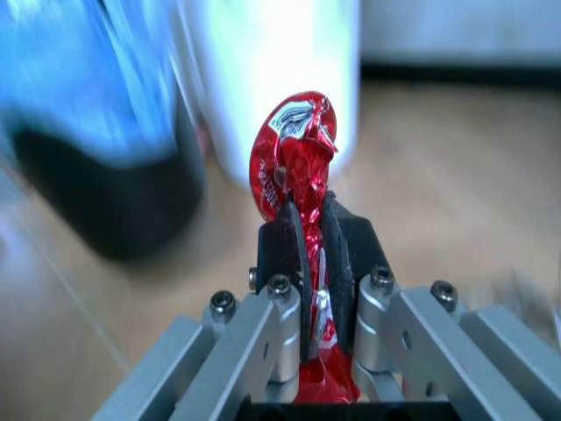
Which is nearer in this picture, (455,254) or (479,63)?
(455,254)

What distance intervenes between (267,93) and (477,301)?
0.395 m

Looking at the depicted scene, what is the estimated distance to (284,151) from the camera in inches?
5.22

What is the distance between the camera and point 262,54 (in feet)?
1.575

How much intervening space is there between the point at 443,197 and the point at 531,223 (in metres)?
0.119

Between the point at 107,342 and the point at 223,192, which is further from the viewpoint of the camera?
the point at 223,192

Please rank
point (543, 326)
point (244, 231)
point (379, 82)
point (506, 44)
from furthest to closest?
1. point (379, 82)
2. point (506, 44)
3. point (244, 231)
4. point (543, 326)

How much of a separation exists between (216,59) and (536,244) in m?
0.549

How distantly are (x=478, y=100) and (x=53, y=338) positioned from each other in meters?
0.942

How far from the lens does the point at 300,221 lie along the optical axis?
0.399ft

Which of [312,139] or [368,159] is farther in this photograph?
[368,159]

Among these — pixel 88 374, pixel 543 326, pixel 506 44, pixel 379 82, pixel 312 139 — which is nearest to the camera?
pixel 312 139

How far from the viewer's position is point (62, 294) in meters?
0.503

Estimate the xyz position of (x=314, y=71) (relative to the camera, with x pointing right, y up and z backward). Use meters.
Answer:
(0.067, 0.190, -0.503)

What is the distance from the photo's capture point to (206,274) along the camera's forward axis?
46.9 centimetres

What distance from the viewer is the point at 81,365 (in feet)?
1.306

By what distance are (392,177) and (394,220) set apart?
99mm

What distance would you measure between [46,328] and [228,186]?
370 millimetres

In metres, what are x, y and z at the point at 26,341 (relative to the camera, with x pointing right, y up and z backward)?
(-0.396, -0.152, -0.445)

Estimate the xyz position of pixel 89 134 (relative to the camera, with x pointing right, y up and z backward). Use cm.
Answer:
(-19.2, 6.1, -28.8)

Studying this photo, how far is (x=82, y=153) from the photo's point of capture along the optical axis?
0.294 meters

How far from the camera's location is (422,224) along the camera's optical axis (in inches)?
17.66

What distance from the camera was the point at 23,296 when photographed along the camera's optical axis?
0.517 meters
